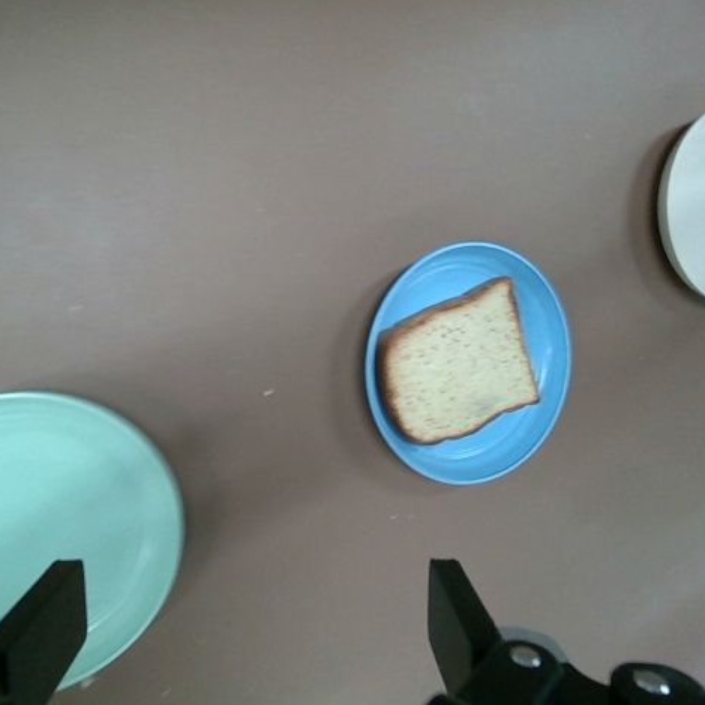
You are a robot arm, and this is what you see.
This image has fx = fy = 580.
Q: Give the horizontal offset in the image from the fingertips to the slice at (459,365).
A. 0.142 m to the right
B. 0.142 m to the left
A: A.
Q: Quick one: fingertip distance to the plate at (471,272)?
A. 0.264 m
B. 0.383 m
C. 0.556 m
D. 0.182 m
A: B.
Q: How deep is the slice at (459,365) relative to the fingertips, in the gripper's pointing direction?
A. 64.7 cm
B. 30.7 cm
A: B.
